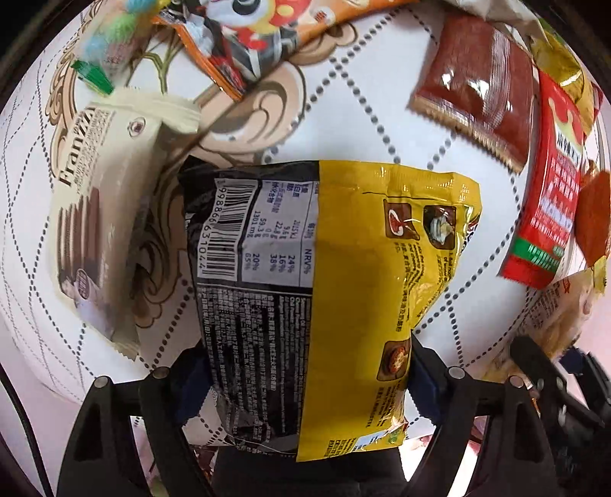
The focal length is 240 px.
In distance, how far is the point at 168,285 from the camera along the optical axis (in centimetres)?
10.7

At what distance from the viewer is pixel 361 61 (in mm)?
81

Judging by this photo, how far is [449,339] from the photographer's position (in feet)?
0.388

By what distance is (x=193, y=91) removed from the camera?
0.082m
